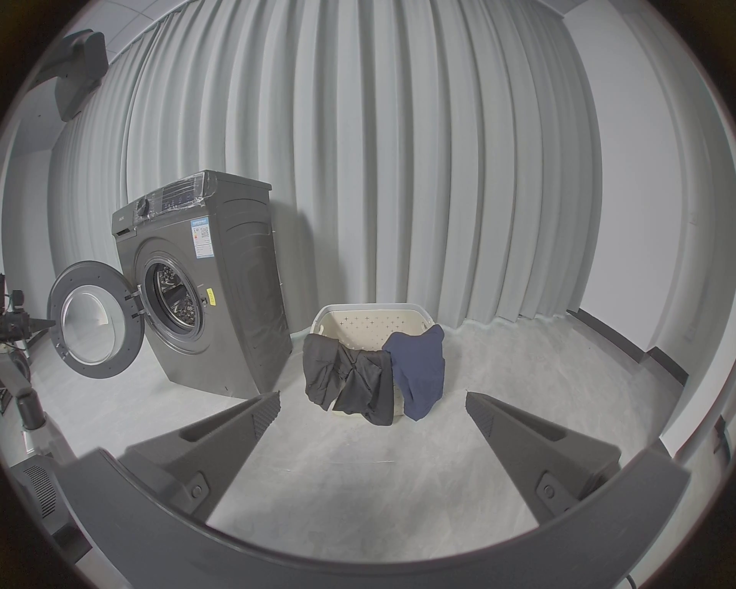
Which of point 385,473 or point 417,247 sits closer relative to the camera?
point 385,473

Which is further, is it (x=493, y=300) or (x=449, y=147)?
(x=493, y=300)

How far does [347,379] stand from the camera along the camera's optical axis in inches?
20.63

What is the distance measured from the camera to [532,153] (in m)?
0.806

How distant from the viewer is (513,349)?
971 millimetres

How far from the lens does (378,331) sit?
790 mm

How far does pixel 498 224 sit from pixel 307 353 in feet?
3.807

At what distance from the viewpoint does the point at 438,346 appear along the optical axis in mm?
513

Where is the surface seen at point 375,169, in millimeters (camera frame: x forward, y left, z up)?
(892, -33, 618)

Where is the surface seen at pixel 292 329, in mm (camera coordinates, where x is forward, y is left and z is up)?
(1141, 451, -213)

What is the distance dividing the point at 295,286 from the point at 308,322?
25.5cm

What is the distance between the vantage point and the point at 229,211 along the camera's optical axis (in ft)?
1.645

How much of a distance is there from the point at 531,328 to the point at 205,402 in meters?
1.919

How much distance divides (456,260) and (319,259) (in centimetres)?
74.4

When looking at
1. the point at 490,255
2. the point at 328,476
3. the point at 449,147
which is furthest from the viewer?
the point at 490,255

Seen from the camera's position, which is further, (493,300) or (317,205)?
(493,300)

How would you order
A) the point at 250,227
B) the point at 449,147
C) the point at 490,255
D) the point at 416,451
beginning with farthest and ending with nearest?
the point at 490,255 → the point at 449,147 → the point at 250,227 → the point at 416,451

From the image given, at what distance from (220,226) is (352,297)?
2.514ft

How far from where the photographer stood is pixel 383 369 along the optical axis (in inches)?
20.45

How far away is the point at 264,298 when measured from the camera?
2.443 feet

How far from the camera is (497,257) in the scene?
3.424 feet

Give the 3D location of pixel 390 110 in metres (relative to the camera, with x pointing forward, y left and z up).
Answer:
(0.745, -0.105, 0.880)

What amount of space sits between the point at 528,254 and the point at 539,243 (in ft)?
0.481
